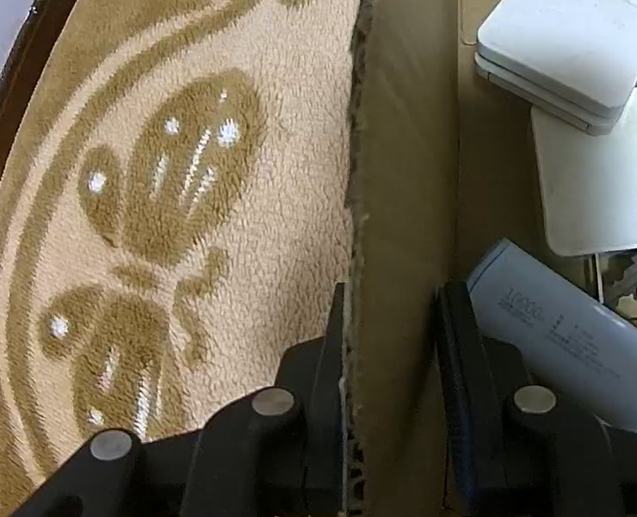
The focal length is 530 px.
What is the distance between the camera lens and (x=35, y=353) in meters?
0.26

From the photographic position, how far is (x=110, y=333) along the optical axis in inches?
9.19

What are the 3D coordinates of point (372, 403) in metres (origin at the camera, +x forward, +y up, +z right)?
(0.079, -0.022, 0.008)

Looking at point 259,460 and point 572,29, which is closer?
point 259,460

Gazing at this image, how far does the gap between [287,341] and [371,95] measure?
130 mm

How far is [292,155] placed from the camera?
0.20 metres

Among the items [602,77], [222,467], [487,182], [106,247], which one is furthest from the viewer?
[106,247]

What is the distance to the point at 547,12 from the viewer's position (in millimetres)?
133

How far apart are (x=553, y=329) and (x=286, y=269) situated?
100mm

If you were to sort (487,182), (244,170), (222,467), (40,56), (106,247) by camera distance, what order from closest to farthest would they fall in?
(222,467)
(487,182)
(244,170)
(106,247)
(40,56)

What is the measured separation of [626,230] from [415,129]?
0.247 ft

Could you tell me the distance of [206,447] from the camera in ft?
0.24

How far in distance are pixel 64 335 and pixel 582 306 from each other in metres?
0.23

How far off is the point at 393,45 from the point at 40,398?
257 millimetres

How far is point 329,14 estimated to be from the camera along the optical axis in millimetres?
210

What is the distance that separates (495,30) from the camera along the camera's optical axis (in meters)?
0.13

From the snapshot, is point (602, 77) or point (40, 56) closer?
point (602, 77)

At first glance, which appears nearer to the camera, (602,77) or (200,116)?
(602,77)

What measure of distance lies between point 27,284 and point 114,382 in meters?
0.09

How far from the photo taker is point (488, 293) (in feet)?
0.46

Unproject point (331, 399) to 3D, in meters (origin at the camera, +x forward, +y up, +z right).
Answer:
(0.086, -0.023, 0.002)

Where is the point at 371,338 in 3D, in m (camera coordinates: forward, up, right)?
(0.078, -0.012, 0.008)

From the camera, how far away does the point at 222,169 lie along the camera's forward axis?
218 millimetres
